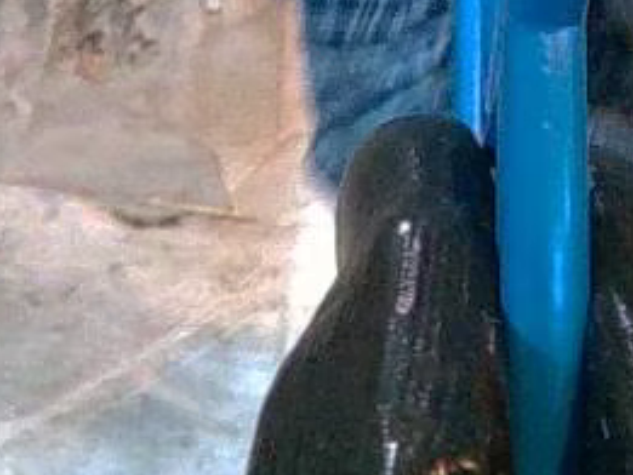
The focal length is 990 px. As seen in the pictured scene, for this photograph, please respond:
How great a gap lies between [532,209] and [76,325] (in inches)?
39.24

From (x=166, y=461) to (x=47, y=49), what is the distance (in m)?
0.577

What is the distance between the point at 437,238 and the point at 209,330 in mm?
933

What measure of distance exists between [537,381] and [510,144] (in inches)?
0.66

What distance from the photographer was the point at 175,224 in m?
1.070

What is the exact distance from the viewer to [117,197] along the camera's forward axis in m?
1.105

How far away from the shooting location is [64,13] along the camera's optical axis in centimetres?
129.0

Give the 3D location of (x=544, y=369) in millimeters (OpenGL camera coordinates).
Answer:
(15, -9, -66)

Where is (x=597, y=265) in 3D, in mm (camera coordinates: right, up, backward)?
(20, -2, -69)

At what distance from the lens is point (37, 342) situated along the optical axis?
1.029 metres

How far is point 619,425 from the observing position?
60 mm

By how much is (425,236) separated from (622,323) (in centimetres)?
1.5

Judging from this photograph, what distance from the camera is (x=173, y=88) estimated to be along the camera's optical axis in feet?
3.860

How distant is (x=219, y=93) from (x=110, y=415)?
386mm

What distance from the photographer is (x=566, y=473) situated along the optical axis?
65 mm

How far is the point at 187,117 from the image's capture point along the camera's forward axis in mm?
1148

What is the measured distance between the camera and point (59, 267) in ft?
3.515

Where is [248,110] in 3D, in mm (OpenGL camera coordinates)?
(-74, 145, -1133)
